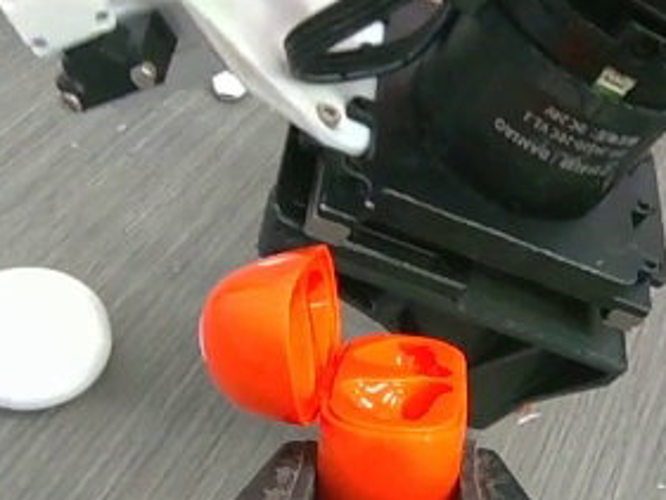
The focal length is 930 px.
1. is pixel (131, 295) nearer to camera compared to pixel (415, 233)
No
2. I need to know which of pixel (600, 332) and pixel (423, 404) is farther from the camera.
Pixel (600, 332)
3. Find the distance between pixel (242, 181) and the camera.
37.5 centimetres
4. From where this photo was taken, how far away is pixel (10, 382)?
27.6 centimetres
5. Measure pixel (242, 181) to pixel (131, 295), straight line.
7.3 centimetres
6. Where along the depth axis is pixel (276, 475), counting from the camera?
12.4 centimetres
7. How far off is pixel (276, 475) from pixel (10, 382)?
17.5 centimetres
